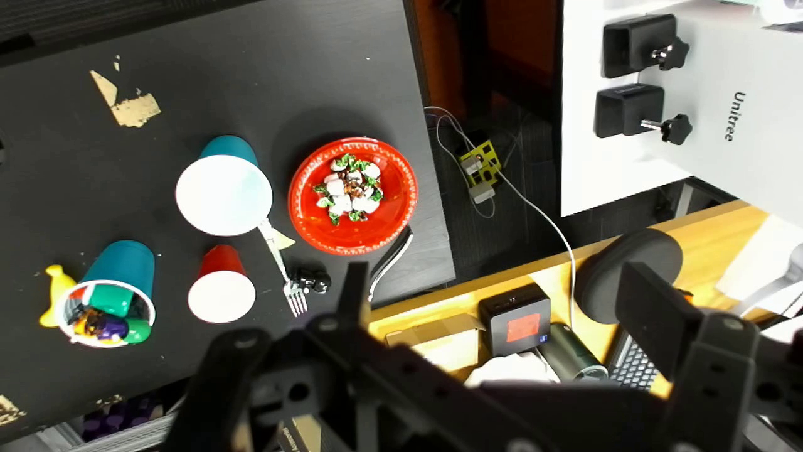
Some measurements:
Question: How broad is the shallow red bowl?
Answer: around 18.0 cm

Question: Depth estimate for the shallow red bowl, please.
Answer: around 68.9 cm

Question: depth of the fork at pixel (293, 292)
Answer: around 75.1 cm

